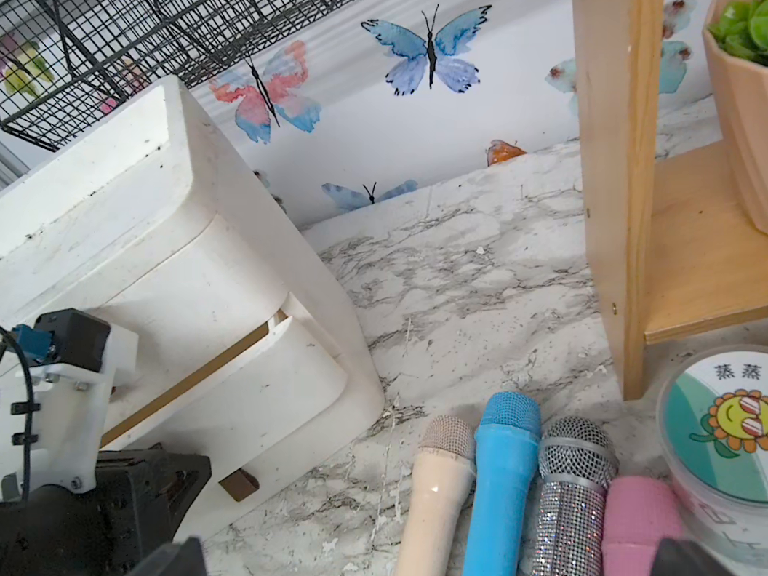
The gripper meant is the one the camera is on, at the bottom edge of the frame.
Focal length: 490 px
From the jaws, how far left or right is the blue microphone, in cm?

The side offset from the fingertips to the blue microphone works out to 6.5 centimetres right.

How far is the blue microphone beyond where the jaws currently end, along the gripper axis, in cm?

In the gripper's forward direction, the gap from the tips to the blue microphone measures 20.4 centimetres.

